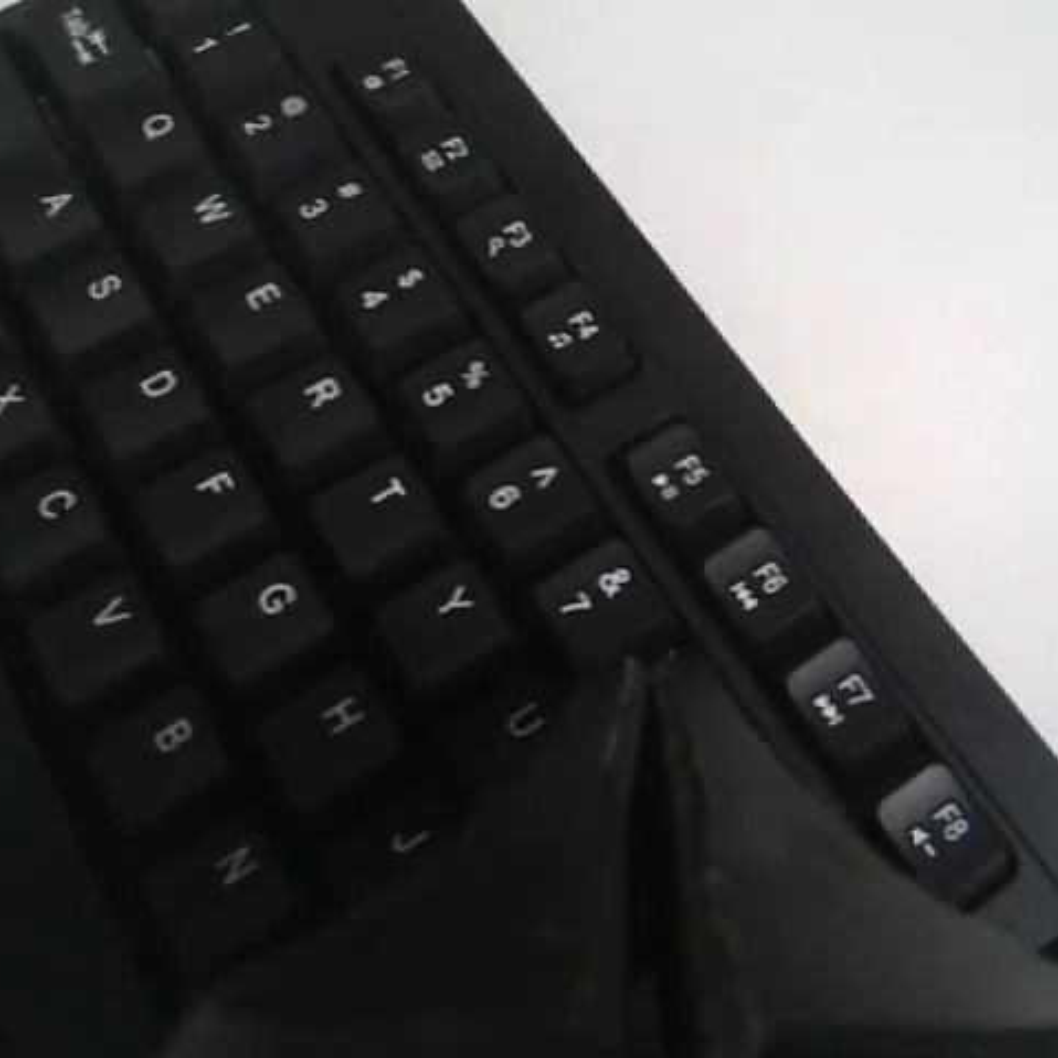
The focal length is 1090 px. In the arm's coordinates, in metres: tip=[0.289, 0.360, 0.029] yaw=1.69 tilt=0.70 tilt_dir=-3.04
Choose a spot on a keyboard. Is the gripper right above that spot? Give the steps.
Keyboard: pixel (259, 398)
Going straight down, the gripper lands at: (639, 803)
Error right in the image ≈ -0.055 m
Error up in the image ≈ 0.056 m
Image right, in the arm's axes = (cos(yaw), sin(yaw)) = (cos(1.69), sin(1.69)) = (-0.119, 0.993)
Image up, in the arm's axes = (-sin(yaw), cos(yaw)) = (-0.993, -0.119)
Move = error right · image right + error up · image up = -0.055 · (-0.119, 0.993) + 0.056 · (-0.993, -0.119) = (-0.049, -0.061) m
New position = tip + move = (0.289, 0.360) + (-0.049, -0.061) = (0.240, 0.299) m
Length of the move = √((-0.049)² + (-0.061)²) = 0.078 m
Lined up (within 0.02 m)? 0.078 ≥ 0.02, so no
